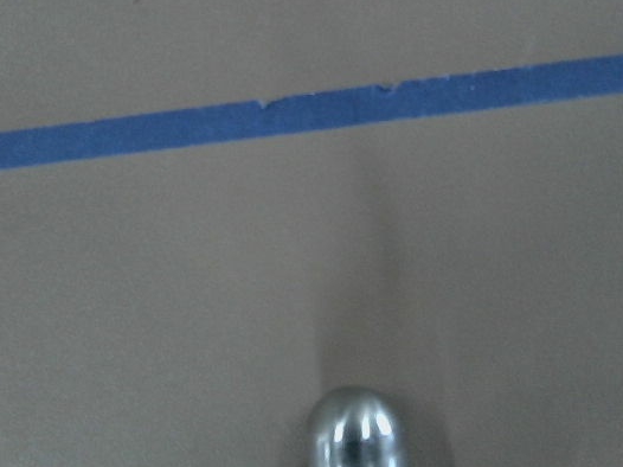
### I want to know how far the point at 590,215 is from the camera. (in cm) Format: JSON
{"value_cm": 14.3}

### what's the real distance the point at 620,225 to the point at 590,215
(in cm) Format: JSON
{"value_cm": 0.8}

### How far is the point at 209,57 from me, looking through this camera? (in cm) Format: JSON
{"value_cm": 14.4}

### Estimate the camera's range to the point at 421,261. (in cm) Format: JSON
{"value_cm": 14.6}

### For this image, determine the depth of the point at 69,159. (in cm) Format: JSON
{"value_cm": 14.8}

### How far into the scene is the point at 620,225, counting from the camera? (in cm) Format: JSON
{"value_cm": 14.3}

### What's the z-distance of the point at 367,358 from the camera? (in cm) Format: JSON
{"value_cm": 14.9}

